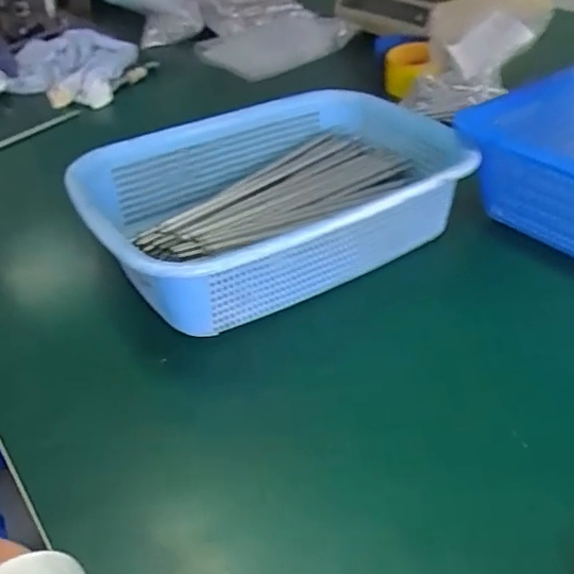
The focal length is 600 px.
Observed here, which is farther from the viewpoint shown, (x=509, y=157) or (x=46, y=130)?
(x=46, y=130)

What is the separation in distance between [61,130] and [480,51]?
56.3cm

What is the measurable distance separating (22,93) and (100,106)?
0.390ft

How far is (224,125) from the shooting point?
608 millimetres

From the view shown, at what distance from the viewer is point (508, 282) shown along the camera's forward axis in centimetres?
57.9

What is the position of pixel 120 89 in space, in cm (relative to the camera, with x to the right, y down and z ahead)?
(-24.1, -28.7, 87.0)

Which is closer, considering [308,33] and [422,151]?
[422,151]

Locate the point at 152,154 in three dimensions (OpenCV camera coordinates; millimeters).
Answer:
(-130, -128, 580)

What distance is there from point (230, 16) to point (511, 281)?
0.686 meters

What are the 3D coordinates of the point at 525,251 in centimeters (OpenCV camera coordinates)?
(23.1, -3.5, 57.5)

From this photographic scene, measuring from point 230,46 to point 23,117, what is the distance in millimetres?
339

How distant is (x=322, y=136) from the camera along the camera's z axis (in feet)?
2.128

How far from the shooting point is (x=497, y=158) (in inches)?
20.39

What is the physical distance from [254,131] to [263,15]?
487 mm

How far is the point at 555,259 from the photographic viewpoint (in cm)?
55.8

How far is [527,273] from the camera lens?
57.2 cm

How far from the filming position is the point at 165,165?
23.08 inches

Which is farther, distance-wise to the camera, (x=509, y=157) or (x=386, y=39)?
(x=386, y=39)

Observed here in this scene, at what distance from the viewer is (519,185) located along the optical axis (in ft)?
1.733

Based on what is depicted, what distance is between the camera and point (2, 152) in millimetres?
732

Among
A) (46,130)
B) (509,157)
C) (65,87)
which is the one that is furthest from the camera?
(65,87)

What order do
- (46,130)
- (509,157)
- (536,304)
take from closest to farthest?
(509,157) < (536,304) < (46,130)

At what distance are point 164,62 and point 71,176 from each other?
1.726 feet
